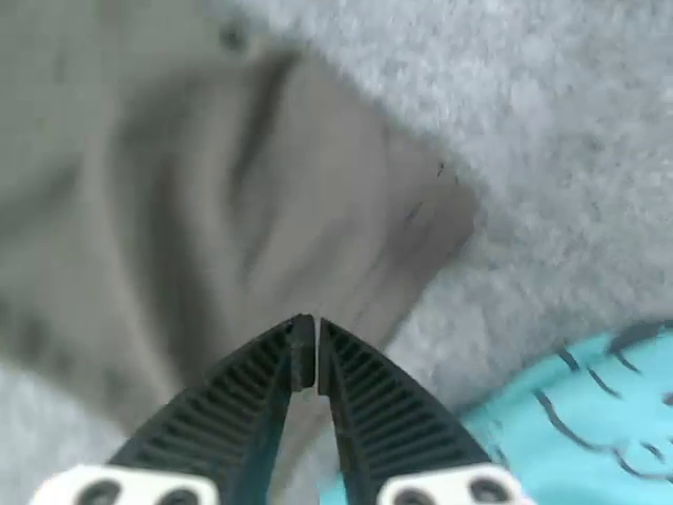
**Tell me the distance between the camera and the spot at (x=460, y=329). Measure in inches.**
Approximately 7.8 inches

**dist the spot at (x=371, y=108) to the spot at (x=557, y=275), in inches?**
Approximately 4.0 inches

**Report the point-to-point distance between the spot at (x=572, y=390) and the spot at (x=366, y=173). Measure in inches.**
Approximately 4.6 inches

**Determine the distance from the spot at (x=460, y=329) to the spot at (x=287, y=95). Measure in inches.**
Approximately 4.5 inches

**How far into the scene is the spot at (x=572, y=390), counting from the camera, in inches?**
Approximately 7.4 inches

